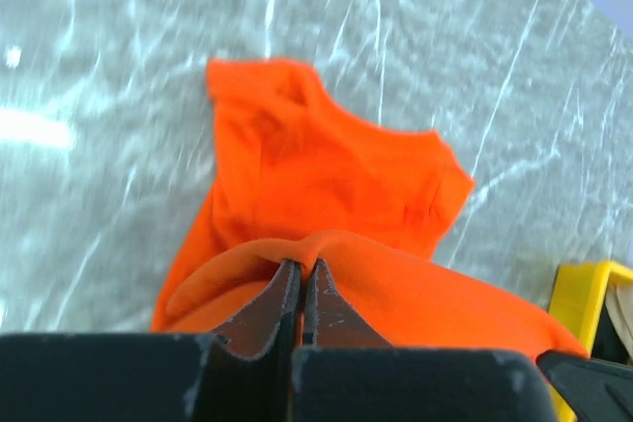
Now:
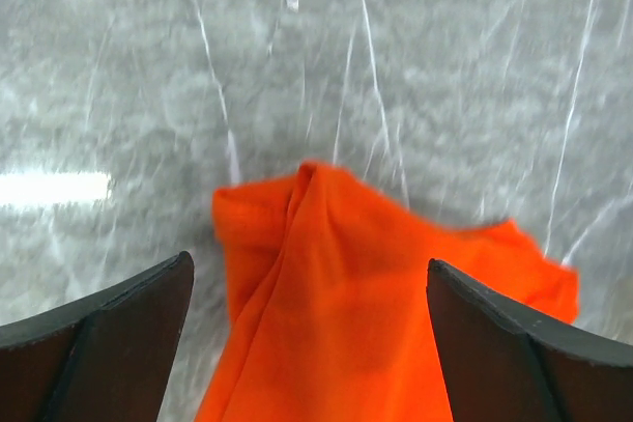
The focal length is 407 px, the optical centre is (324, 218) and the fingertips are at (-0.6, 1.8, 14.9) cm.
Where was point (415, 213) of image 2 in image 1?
[385, 101]
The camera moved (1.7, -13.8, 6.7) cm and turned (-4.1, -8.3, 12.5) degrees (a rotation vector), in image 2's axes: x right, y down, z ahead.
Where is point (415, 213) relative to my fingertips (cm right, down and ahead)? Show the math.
Same point in image 1: (385, 101)
Lens distortion: small
With the camera's turn undone = (385, 101) rotated by (4.1, 8.3, -12.5) degrees = (417, 47)
Disparity in y = 47 - 213 = -166 px
Pixels from centre = 47 - 218 = -171 px
Depth = (focal length · move down - pixels from centre · move ahead) / disparity = (407 · (-13.8) - (-171) · 6.7) / (-166) = (-5616.6 - (-1145.7)) / (-166) = -4470.9 / (-166) = 26.9 cm
Right of the camera = (x - centre x) · depth / focal length = (415 - 324) · 26.9 / 407 = 6.0 cm
Down from the camera = (y - centre y) · depth / focal length = (213 - 218) · 26.9 / 407 = -0.3 cm
From the fingertips = (right, down, depth) - fingertips = (6.0, -0.3, 26.9) - (-0.6, 1.8, 14.9) = (6.6, -2.1, 12.0) cm
Between the fingers? no
